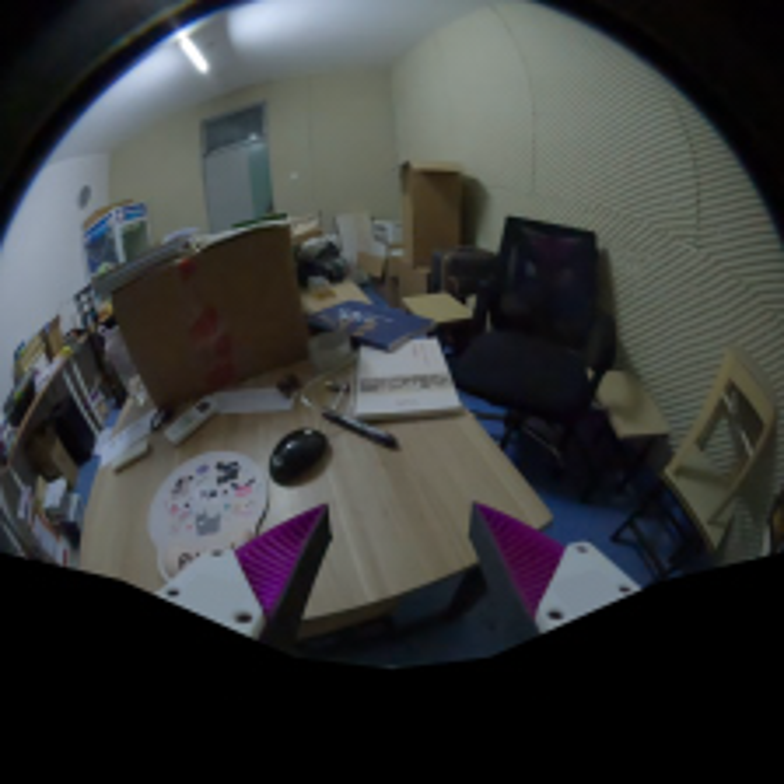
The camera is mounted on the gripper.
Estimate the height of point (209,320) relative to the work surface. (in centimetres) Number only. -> 16.3
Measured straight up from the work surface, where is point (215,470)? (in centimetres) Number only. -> 0.0
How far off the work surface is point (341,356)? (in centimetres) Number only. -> 2.1
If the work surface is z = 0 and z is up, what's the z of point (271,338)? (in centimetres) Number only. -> 7.4
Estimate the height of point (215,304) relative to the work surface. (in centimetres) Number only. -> 18.9
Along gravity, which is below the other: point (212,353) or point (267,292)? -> point (212,353)
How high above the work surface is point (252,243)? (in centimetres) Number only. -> 28.7
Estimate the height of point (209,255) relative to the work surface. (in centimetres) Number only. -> 29.1
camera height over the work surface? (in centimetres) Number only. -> 34.3
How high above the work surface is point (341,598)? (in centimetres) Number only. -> 0.0
